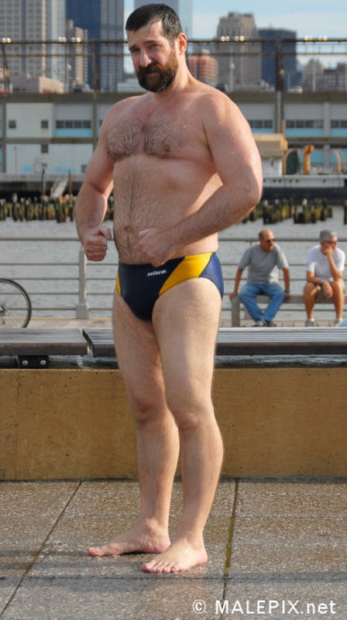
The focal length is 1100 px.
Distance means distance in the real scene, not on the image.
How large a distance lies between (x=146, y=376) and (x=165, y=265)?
1.46 ft

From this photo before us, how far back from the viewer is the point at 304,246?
156 ft

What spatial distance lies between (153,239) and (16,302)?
9.49 m

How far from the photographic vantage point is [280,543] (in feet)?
14.2

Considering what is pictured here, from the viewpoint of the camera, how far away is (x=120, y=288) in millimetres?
4207

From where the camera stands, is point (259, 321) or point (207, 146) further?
point (259, 321)

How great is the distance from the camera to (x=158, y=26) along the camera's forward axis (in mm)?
3898

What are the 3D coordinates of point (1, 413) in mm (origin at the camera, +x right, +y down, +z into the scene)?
(-835, 501, 5328)

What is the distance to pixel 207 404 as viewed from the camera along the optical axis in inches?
159

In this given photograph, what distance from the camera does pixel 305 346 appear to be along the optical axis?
212 inches

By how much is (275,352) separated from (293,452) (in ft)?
1.64

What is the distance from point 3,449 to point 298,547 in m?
1.70

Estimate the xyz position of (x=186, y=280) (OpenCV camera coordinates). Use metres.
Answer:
(0.05, -0.11, 4.01)

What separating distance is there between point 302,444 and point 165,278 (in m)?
1.68

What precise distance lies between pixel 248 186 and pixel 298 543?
145 centimetres

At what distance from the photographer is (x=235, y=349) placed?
535cm

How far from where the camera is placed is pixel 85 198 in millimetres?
4305

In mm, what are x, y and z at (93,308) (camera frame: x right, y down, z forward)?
(-1051, -15, 14414)

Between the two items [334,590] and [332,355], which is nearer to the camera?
[334,590]

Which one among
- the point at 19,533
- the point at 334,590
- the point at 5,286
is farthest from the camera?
the point at 5,286

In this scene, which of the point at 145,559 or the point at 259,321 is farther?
the point at 259,321

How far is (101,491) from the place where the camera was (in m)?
5.15

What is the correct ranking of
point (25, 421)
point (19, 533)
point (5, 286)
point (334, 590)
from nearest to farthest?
point (334, 590) → point (19, 533) → point (25, 421) → point (5, 286)
